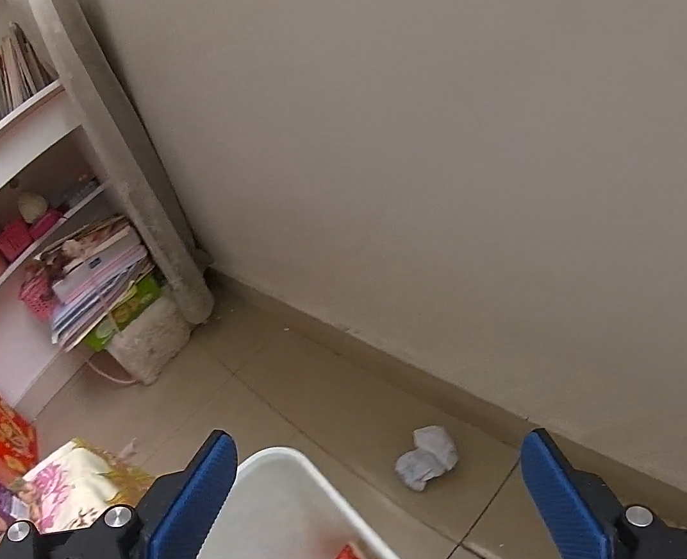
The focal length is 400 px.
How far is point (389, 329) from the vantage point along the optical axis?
579mm

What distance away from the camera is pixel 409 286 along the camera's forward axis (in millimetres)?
480

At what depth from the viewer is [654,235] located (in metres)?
0.214

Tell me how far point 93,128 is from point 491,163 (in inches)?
31.92

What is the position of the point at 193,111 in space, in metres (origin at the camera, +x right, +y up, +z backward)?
(-0.262, 0.296, -0.609)

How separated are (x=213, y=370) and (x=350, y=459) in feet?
1.442

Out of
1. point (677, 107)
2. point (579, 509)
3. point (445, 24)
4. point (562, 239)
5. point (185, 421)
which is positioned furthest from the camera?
point (185, 421)

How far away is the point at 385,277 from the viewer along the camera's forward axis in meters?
0.505

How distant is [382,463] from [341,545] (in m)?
0.167

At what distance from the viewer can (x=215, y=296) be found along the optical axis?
1103 millimetres

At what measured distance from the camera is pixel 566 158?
0.784ft

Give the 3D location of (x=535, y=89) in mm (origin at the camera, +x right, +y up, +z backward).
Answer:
(126, 135, -225)

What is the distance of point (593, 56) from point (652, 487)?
46.8 centimetres

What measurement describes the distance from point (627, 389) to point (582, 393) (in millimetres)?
58

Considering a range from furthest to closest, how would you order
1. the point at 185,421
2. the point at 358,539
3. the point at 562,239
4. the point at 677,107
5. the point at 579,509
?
the point at 185,421, the point at 358,539, the point at 562,239, the point at 677,107, the point at 579,509

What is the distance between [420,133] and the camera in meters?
0.326

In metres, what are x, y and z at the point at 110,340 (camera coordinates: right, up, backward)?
(-0.580, -0.130, -0.845)

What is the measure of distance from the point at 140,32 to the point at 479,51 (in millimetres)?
650

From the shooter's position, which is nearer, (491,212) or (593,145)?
(593,145)

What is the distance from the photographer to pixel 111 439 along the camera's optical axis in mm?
810

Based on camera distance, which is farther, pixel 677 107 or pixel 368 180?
pixel 368 180

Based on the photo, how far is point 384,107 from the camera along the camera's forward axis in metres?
0.336
